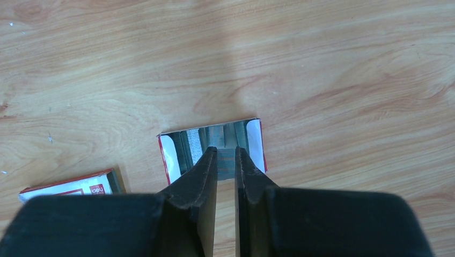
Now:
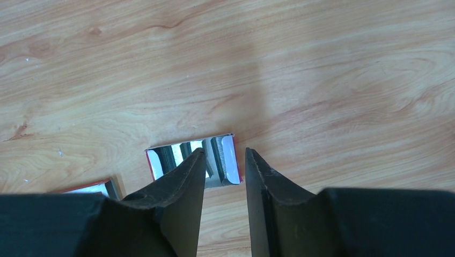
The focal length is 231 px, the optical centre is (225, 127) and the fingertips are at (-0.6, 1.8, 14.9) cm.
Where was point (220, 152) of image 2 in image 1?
[244, 138]
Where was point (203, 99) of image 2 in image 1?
[225, 79]
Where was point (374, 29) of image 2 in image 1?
[412, 9]
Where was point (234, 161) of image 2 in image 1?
[260, 148]
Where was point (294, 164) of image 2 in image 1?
[321, 153]
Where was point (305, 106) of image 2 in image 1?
[336, 90]
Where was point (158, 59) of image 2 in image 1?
[176, 31]
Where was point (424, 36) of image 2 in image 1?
out of view
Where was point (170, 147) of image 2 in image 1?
[186, 132]
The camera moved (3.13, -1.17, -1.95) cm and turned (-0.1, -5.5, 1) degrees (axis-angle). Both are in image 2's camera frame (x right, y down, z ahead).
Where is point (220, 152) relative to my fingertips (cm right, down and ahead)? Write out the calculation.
Same point in image 1: (244, 138)
Lens distortion: small
With the camera's turn undone = (244, 138) rotated by (0.1, 5.5, -1) degrees = (267, 137)
Parallax in x = 267 − 220 = 47 px
Pixels from centre = 267 − 225 = 42 px
Depth = (focal length × move right − pixels from centre × move ahead) ÷ parallax = (231 × 3.13 − 42 × (-1.95)) ÷ 47 = (723.03 − (-81.9)) ÷ 47 = 804.93 ÷ 47 = 17.1 cm
Right of the camera = (x − centre x) × depth ÷ focal length = (220 − 225) × 17.1 ÷ 231 = -0.4 cm
Down from the camera = (y − centre y) × depth ÷ focal length = (152 − 127) × 17.1 ÷ 231 = 1.9 cm
Offset = (right, down, depth) − fingertips = (-0.4, 1.9, 17.1) − (-0.6, 1.8, 14.9) = (0.2, 0.1, 2.2) cm
Between the fingers? maybe
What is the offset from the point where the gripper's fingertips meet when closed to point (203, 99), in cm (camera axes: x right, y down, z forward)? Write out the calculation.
Same point in image 1: (225, 79)
Lens distortion: small
With the camera's turn undone = (225, 79) rotated by (0.1, 5.5, -1) degrees = (246, 78)
Parallax in x = 246 − 203 = 43 px
Pixels from centre = 246 − 225 = 21 px
Depth = (focal length × move right − pixels from centre × move ahead) ÷ parallax = (231 × 3.13 − 21 × (-1.95)) ÷ 43 = (723.03 − (-40.95)) ÷ 43 = 763.98 ÷ 43 = 17.8 cm
Right of the camera = (x − centre x) × depth ÷ focal length = (203 − 225) × 17.8 ÷ 231 = -1.7 cm
Down from the camera = (y − centre y) × depth ÷ focal length = (99 − 127) × 17.8 ÷ 231 = -2.2 cm
Offset = (right, down, depth) − fingertips = (-1.7, -2.2, 17.8) − (-0.6, 1.8, 14.9) = (-1.1, -4.0, 2.9) cm
Between the fingers? no
